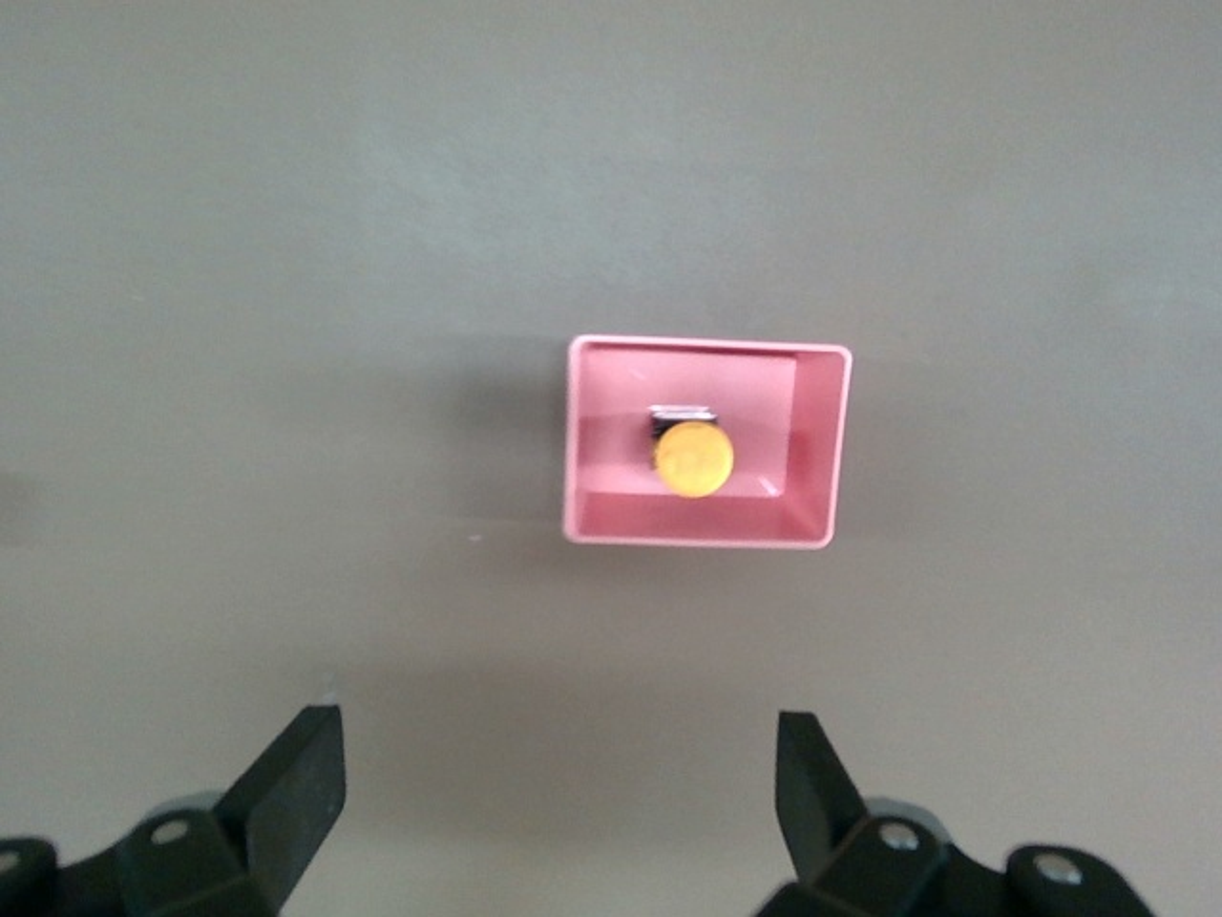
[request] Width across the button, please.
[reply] Around 4.1 centimeters
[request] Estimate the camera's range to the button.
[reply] Around 37.6 centimeters
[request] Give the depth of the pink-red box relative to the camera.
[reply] Around 45.5 centimeters
